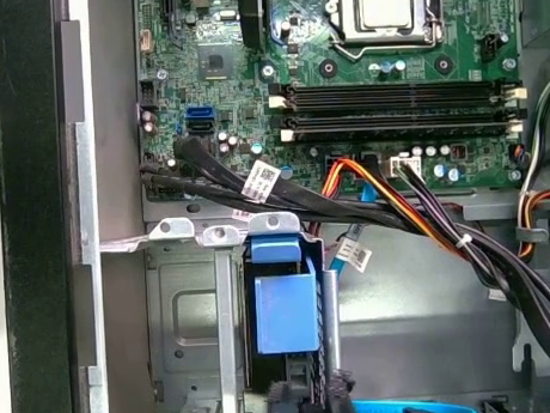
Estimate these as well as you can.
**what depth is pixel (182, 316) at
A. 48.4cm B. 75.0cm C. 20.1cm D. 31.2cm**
D. 31.2cm

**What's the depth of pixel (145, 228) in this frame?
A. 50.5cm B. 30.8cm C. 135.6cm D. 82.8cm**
B. 30.8cm

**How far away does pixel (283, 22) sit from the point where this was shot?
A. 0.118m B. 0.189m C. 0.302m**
C. 0.302m

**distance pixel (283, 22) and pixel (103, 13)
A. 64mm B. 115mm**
B. 115mm

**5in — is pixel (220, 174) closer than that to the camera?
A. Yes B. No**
B. No

